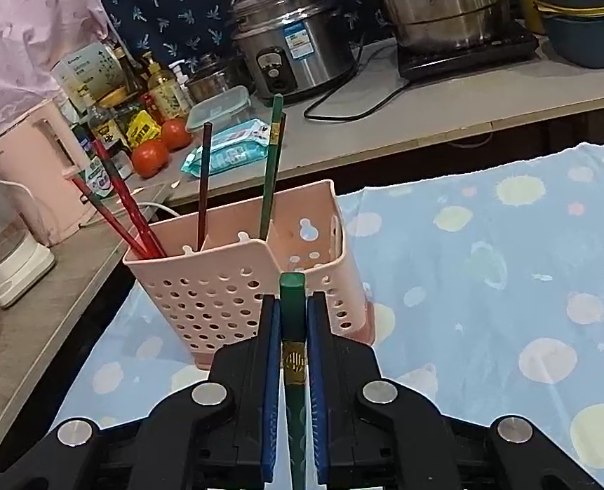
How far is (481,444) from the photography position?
6.9 cm

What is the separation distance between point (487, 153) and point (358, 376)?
66.4 cm

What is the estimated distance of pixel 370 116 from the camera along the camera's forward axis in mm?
741

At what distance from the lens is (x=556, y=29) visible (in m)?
0.595

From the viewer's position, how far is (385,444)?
0.230 ft

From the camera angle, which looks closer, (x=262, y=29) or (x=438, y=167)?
(x=438, y=167)

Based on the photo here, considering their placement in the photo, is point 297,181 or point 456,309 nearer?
point 456,309

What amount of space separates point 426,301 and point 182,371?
259 mm

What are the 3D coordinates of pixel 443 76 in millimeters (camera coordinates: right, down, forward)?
(275, -320, 761)

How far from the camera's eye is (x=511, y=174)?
1.653 feet

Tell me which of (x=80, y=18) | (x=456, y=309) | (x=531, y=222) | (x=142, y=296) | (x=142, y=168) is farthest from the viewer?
(x=80, y=18)

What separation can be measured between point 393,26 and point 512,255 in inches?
23.53

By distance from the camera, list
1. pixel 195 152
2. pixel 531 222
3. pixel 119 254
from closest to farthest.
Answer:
1. pixel 531 222
2. pixel 119 254
3. pixel 195 152

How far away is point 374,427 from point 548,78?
75.0cm

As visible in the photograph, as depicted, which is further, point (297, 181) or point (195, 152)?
point (195, 152)

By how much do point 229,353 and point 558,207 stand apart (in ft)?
1.487

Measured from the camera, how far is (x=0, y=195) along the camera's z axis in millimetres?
668

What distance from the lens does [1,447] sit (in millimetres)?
395

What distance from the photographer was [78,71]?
3.504 ft

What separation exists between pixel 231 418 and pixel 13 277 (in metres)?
0.741

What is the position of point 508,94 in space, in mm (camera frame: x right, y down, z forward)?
(340, -238, 622)

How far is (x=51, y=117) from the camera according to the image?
2.193 feet

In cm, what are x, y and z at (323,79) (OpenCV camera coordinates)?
(4.7, -36.4, 91.2)
